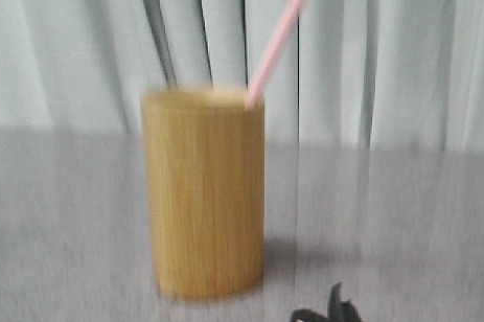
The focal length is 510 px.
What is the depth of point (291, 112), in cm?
76.9
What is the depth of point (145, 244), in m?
0.44
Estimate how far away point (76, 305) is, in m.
0.35
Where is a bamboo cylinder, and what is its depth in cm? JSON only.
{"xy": [204, 141], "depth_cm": 32.0}
